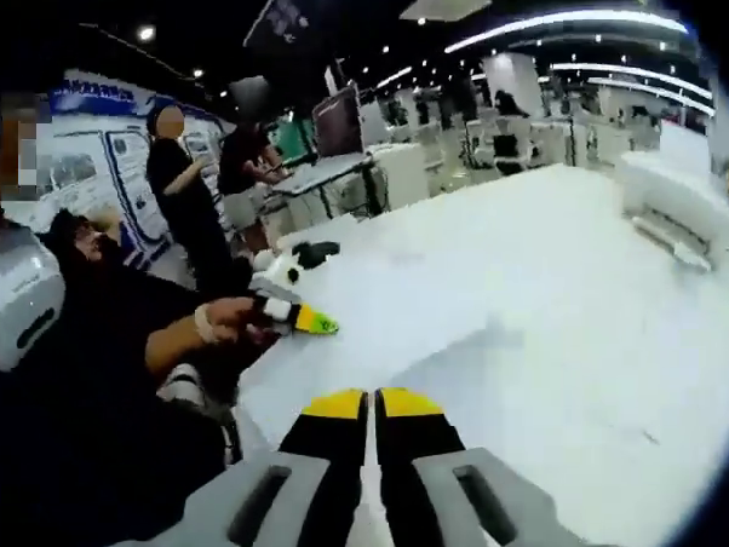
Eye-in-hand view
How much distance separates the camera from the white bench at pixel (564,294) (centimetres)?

28.4 cm.

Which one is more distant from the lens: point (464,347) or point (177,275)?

Point (177,275).

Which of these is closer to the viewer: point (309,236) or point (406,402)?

Point (406,402).

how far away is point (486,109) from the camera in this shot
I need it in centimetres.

265.9 cm.

